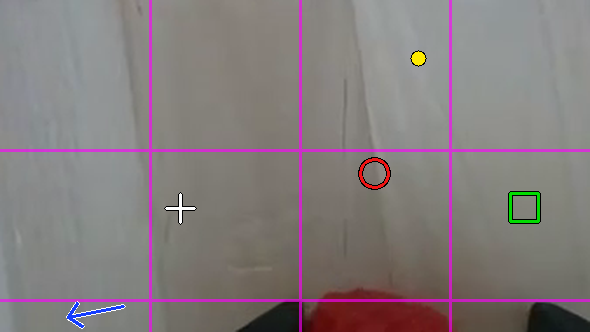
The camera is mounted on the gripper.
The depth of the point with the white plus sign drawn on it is 0.12 meters.
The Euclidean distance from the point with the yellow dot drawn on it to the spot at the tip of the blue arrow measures 0.09 meters.
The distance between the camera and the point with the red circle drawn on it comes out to 0.11 meters.
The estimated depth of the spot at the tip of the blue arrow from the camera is 0.12 meters.
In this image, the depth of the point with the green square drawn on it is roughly 0.10 meters.
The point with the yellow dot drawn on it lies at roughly 0.11 meters from the camera.
